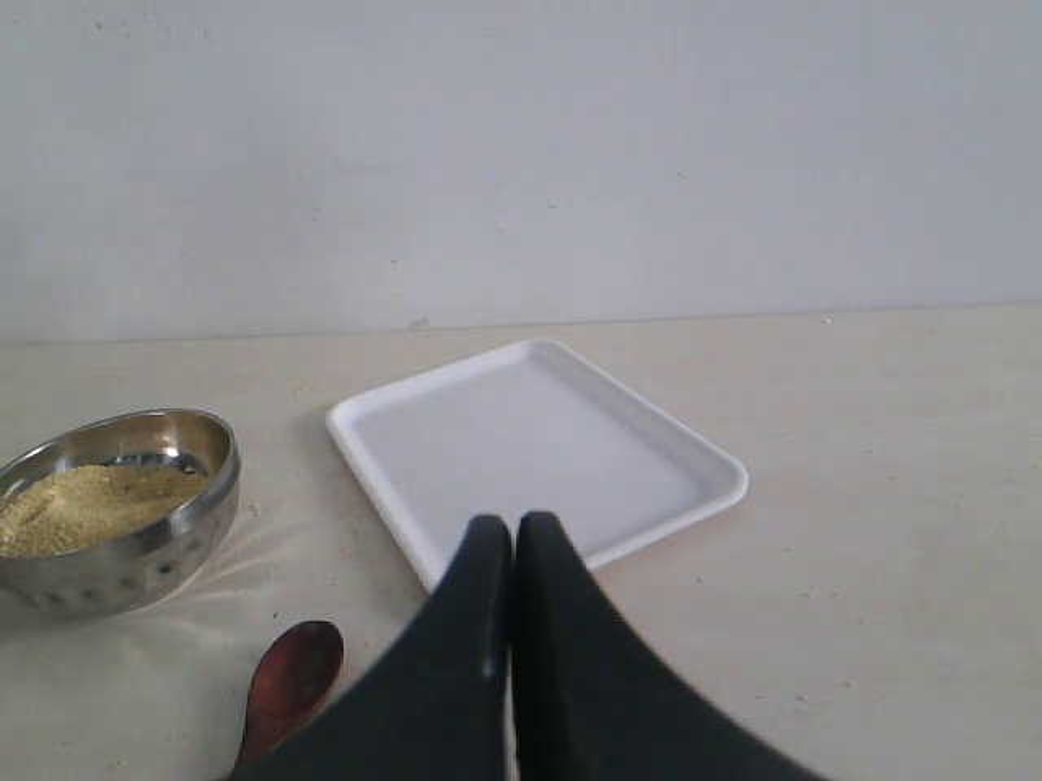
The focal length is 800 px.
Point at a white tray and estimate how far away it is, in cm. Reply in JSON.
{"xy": [515, 430], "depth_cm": 55.2}
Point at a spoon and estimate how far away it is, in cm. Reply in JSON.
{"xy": [295, 676], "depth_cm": 37.4}
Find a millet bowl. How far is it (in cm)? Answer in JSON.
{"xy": [124, 573], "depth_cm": 40.0}
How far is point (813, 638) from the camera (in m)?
0.366
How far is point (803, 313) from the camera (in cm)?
66.4
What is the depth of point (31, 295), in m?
0.780
